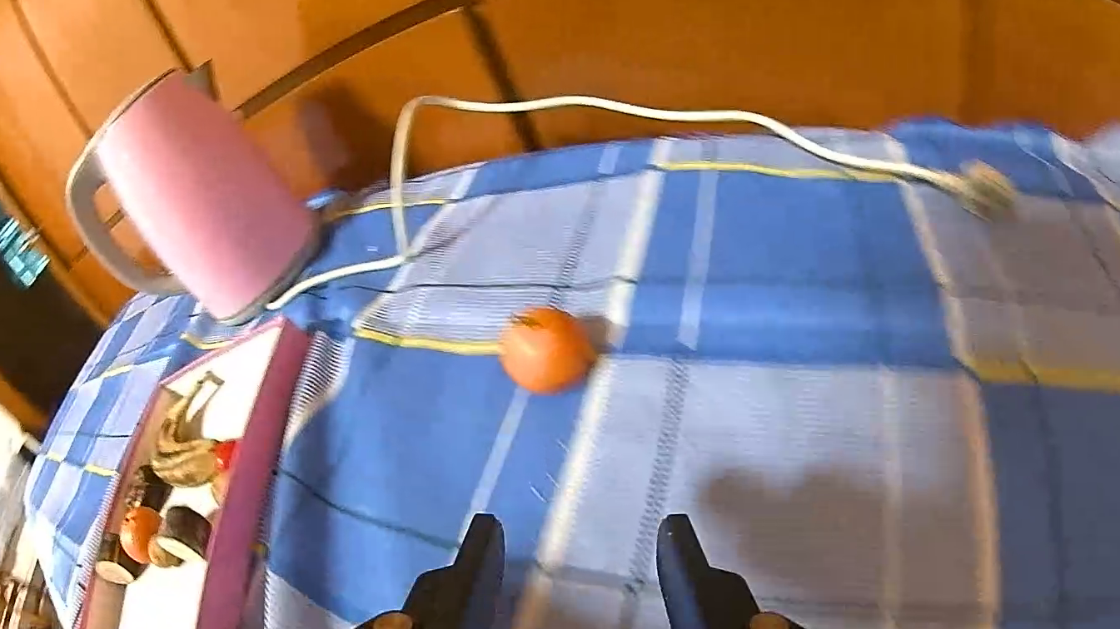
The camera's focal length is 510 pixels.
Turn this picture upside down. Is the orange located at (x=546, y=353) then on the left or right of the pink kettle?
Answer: Left
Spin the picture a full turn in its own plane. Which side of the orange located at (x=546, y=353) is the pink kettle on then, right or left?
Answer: Left
